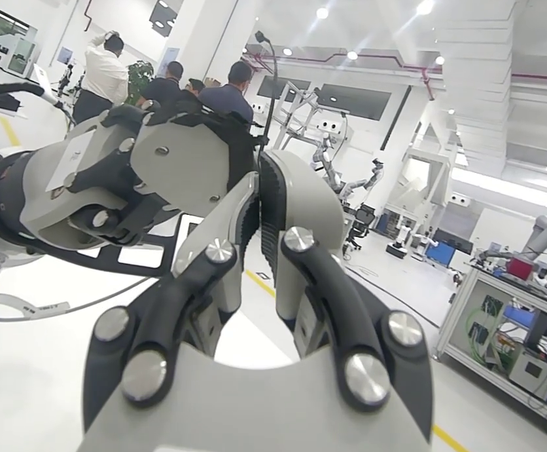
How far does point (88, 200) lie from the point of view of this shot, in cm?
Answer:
That's 13.5 centimetres.
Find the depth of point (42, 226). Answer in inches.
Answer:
5.6 inches or so.
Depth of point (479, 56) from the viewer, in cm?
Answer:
410.8 centimetres, roughly.
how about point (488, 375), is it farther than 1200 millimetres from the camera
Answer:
Yes.
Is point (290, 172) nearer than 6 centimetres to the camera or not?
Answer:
No.
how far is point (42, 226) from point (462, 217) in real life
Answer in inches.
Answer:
It's about 302.1 inches.
